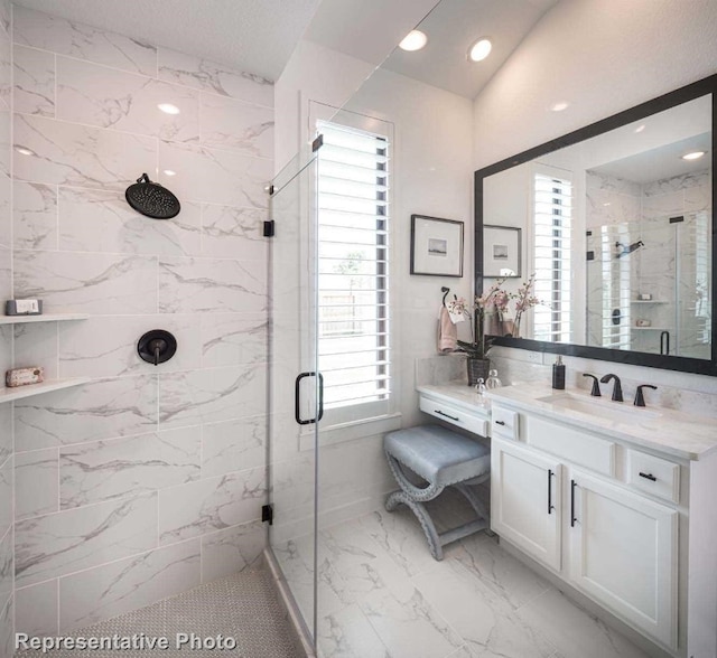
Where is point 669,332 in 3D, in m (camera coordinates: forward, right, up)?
(1.00, 0.89, -0.01)

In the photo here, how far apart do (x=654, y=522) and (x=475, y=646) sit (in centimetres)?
63

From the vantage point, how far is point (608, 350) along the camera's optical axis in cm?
127

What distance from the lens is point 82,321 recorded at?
58.4 inches

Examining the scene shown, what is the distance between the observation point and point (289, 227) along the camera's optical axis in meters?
1.62

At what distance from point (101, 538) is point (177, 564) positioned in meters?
0.37

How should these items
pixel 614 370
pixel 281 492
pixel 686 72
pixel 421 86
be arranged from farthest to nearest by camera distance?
pixel 281 492, pixel 421 86, pixel 614 370, pixel 686 72

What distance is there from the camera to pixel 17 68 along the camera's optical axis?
1.34 meters

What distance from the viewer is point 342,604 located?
1.34m

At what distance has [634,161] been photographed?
1.05 metres

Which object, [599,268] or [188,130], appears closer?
[599,268]

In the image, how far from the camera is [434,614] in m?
1.17

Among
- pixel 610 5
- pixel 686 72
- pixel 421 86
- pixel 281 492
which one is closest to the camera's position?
pixel 686 72

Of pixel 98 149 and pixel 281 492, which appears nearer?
pixel 98 149

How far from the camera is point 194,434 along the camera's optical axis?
1.71 metres

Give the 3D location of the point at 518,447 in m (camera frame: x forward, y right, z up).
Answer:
(1.24, 0.57, -0.42)

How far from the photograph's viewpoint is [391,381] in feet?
5.00

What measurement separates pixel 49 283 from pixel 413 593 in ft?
6.08

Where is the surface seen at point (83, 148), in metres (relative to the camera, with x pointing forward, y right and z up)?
(1.45, -1.14, 0.75)

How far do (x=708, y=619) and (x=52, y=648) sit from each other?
223cm

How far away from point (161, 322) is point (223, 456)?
732 mm

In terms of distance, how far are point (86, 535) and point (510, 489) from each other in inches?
70.3

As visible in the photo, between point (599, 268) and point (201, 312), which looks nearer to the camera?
point (599, 268)
